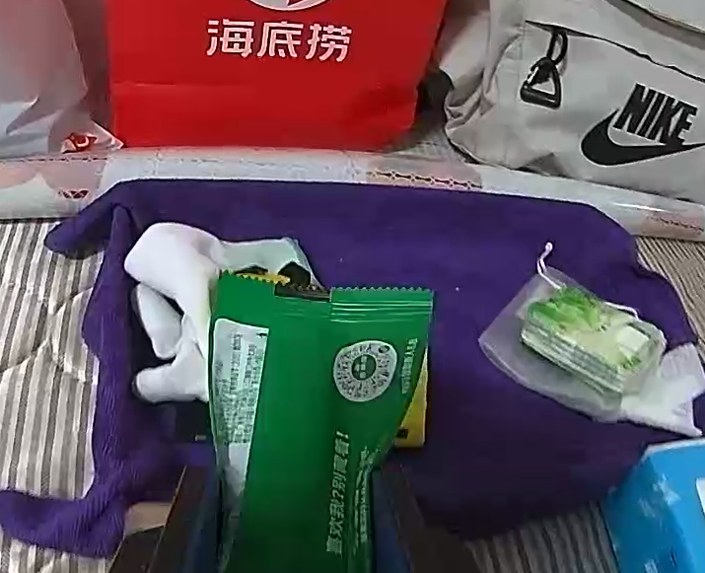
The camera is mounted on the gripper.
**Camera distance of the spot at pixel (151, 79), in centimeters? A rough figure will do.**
38 cm

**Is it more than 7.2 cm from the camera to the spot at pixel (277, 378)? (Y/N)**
Y

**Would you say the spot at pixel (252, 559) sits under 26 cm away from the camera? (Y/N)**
Y

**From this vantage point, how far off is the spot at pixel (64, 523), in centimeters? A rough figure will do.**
19 cm

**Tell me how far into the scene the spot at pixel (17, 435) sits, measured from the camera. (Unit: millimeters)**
246 mm

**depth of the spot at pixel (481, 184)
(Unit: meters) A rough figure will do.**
0.41 m

